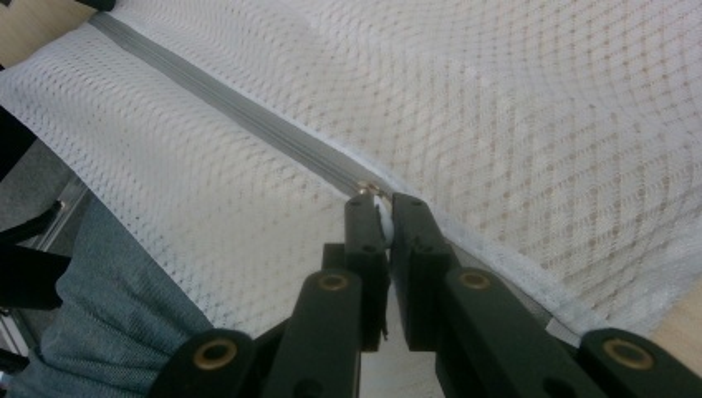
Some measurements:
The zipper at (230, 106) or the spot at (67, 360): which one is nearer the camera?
The zipper at (230, 106)
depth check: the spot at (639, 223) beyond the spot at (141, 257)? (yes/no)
No
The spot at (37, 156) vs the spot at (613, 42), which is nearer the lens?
The spot at (613, 42)
